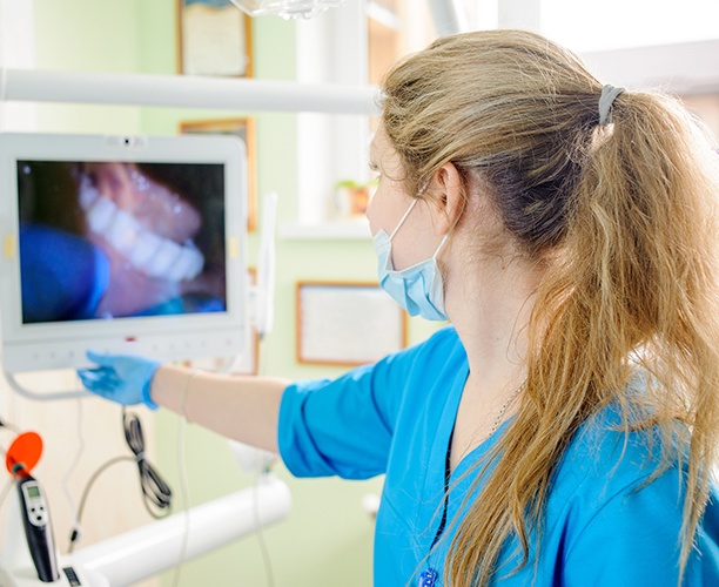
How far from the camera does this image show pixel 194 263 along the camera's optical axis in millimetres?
1410

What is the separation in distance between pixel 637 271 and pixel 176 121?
1.75m

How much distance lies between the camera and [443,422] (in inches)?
41.4

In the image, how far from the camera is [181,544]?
1412 mm

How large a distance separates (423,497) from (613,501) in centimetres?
32

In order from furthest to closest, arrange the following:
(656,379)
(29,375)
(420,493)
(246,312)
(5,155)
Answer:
(29,375)
(246,312)
(5,155)
(420,493)
(656,379)

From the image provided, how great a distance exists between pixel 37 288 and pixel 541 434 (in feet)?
2.75

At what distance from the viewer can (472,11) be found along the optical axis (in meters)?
1.97

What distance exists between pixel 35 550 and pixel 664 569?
2.58ft

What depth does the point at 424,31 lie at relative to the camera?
228 centimetres

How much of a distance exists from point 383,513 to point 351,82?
149 centimetres

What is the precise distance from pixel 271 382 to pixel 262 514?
0.40m

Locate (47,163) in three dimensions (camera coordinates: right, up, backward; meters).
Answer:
(-0.48, 0.20, -1.27)

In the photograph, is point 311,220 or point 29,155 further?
point 311,220

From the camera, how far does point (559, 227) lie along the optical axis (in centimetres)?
90

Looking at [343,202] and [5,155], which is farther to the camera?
[343,202]

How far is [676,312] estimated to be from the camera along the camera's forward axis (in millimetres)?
815

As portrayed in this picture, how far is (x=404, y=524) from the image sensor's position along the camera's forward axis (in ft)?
3.41

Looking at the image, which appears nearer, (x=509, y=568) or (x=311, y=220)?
(x=509, y=568)

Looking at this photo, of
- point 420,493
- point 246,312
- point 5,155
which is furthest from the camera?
point 246,312

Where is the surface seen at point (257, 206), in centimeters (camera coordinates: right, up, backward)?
(-28, 24, -224)

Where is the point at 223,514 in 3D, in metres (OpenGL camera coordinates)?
(-0.25, -0.41, -1.52)

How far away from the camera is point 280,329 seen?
7.32ft
